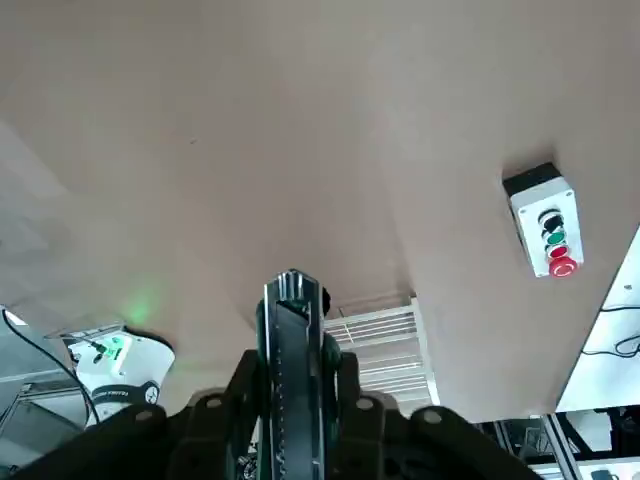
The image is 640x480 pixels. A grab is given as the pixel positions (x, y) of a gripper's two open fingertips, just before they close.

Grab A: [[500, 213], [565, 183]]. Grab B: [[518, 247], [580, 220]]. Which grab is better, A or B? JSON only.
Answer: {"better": "B", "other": "off_balance"}

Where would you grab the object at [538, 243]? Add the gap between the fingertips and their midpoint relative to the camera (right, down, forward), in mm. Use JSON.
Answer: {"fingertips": [[515, 238], [579, 215]], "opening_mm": 90, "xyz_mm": [335, -28, 575]}

